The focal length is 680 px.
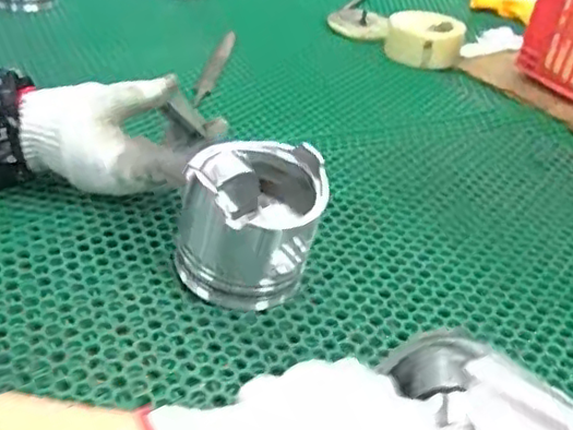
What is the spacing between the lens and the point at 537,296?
50.6 cm

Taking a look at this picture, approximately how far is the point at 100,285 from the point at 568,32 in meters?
0.60

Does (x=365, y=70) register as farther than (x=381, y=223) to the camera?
Yes

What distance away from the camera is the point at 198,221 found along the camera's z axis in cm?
44.5

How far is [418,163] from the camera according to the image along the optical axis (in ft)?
2.15

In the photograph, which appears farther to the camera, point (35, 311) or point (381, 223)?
point (381, 223)

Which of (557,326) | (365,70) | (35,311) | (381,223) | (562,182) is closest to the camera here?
(35,311)

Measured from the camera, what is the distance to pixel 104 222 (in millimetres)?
503

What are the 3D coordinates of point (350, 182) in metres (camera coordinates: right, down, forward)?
(0.058, -0.029, 0.611)

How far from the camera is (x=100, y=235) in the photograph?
0.49 meters

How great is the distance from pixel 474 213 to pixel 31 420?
1.450 feet

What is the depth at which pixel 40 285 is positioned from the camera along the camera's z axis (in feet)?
1.47

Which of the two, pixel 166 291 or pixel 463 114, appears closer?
pixel 166 291

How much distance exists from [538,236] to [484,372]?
295mm

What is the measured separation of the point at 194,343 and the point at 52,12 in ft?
2.07

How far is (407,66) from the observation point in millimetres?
853

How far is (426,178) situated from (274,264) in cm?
24.5

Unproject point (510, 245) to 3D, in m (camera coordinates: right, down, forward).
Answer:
(0.180, 0.024, 0.554)

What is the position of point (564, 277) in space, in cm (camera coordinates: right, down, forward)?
(21.1, 4.8, 52.7)

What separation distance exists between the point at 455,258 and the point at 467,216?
65 mm

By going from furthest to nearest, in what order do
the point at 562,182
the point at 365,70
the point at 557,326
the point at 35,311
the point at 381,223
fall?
1. the point at 365,70
2. the point at 562,182
3. the point at 381,223
4. the point at 557,326
5. the point at 35,311

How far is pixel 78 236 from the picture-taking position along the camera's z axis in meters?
0.49

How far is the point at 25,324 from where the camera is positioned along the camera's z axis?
0.42 meters
